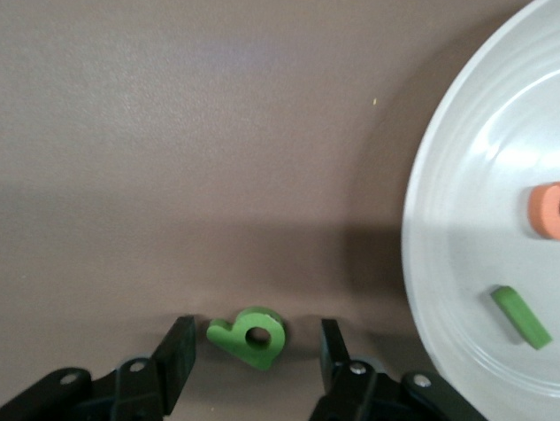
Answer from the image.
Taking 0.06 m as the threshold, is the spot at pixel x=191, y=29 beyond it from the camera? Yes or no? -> Yes.
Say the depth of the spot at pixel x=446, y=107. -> Estimated at 12.2 cm.
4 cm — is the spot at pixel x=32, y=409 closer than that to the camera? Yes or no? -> No.
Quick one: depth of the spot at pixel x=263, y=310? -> About 15.3 cm.
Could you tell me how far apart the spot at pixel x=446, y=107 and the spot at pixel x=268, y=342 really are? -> 12.2 cm or so.
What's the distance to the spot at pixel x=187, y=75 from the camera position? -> 14.7 cm or so.
